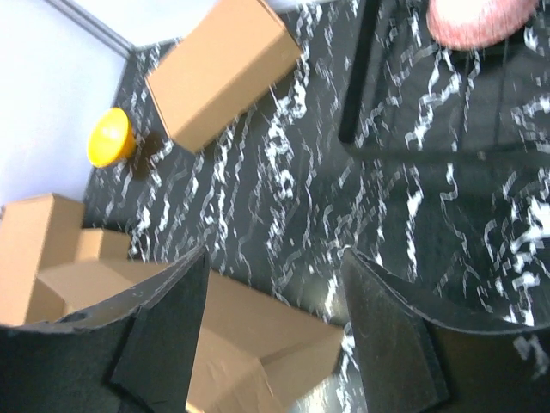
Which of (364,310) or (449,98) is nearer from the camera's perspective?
(364,310)

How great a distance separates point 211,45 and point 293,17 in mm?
152

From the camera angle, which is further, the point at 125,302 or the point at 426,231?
the point at 426,231

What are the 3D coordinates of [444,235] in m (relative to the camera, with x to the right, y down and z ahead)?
(0.189, 0.029, 0.381)

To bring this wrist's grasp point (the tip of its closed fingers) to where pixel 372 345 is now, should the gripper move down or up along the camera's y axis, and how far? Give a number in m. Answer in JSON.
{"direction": "down", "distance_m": 0.022}

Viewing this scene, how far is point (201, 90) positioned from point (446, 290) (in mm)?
467

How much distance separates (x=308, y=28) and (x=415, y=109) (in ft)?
0.829

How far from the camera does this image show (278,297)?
0.463 meters

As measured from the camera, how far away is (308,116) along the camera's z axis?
1.696 feet

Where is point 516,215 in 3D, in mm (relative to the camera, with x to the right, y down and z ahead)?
(251, 6, 352)

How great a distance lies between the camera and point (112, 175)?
73.8cm

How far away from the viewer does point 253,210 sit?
0.522 meters

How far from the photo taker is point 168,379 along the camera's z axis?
0.095 m

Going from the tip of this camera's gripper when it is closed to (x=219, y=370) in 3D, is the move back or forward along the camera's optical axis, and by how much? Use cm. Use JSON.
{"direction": "forward", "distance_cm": 9.4}

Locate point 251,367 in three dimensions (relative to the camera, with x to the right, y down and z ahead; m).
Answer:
(-0.020, 0.117, 0.249)

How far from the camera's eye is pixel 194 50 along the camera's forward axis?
598 mm

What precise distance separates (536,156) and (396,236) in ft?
0.526

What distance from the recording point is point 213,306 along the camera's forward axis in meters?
0.352

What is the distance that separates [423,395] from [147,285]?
0.077 metres

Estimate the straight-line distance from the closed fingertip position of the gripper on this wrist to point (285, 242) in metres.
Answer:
0.332

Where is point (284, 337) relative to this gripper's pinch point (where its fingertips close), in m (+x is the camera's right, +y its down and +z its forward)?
(0.007, 0.103, 0.174)

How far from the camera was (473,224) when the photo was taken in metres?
0.369

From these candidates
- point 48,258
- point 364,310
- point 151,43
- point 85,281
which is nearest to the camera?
point 364,310

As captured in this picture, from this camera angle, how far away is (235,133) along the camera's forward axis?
584mm

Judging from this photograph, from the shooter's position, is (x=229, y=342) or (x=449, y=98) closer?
(x=229, y=342)

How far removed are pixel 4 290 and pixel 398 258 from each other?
2.183 feet

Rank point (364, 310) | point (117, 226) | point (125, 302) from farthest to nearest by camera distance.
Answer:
point (117, 226) > point (364, 310) > point (125, 302)
